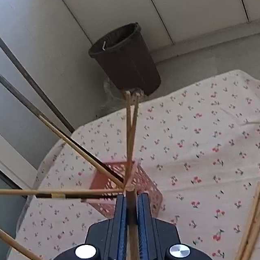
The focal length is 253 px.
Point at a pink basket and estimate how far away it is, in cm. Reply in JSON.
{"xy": [99, 178], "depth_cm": 38.8}
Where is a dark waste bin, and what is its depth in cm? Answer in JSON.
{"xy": [125, 58], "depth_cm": 100.8}
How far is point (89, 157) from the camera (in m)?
0.385
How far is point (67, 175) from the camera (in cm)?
58.5
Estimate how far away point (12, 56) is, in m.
0.682
